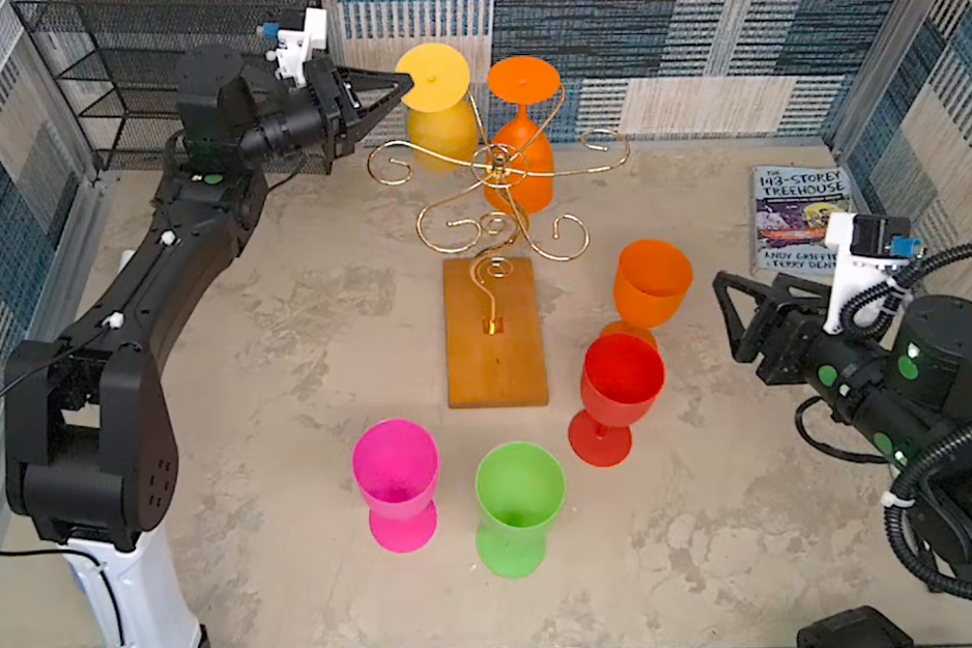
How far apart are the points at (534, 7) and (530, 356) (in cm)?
47.8
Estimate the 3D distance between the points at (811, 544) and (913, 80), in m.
0.657
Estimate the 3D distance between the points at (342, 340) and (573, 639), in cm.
43.9
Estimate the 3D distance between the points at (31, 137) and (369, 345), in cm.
57.3
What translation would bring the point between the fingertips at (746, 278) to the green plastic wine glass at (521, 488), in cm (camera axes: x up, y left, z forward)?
-22.5, 18.4, 12.1
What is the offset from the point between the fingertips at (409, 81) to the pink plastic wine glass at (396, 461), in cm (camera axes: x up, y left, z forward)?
-38.7, 1.5, 2.9
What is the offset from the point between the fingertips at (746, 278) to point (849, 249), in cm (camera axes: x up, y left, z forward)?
2.9, -3.4, -10.6
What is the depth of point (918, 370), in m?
0.493
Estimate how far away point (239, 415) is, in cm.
95.3
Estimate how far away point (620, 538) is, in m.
0.856
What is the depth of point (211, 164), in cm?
70.3
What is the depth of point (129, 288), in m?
0.561
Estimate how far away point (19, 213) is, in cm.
107.7
